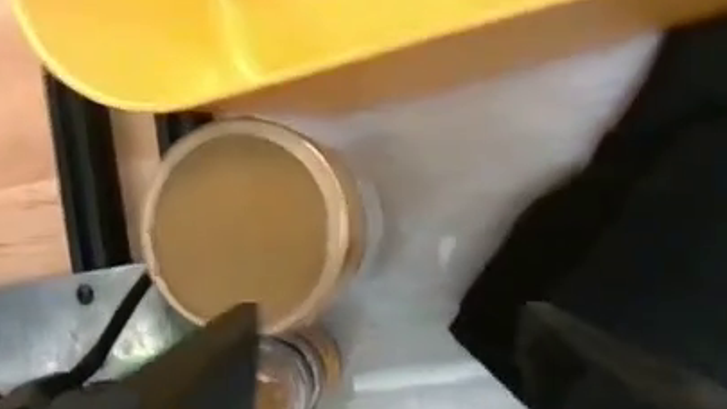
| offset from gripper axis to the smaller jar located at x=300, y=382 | 27 mm to the left, then 72 mm down |
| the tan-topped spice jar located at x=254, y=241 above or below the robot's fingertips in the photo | above |
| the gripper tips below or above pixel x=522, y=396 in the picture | above |
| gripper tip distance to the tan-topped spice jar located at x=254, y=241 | 59 mm |
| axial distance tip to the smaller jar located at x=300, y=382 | 88 mm |
